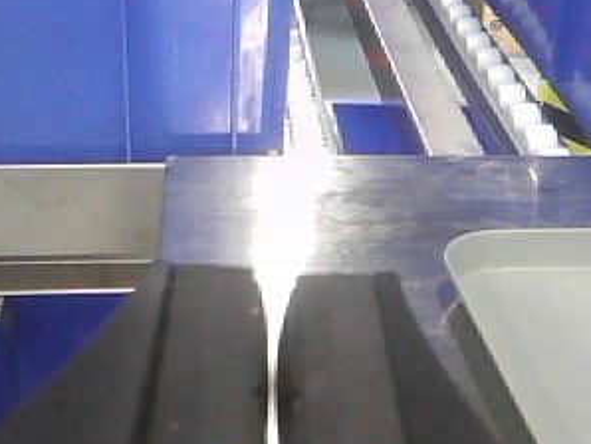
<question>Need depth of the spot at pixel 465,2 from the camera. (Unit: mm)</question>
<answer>~930 mm</answer>
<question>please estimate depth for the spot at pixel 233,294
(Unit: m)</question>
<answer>~0.115 m</answer>
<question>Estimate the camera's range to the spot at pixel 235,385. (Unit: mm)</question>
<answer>~98 mm</answer>
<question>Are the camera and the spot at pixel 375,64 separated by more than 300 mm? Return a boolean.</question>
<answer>true</answer>
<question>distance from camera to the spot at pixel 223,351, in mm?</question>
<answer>~103 mm</answer>
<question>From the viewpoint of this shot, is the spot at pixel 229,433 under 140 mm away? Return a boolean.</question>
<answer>true</answer>
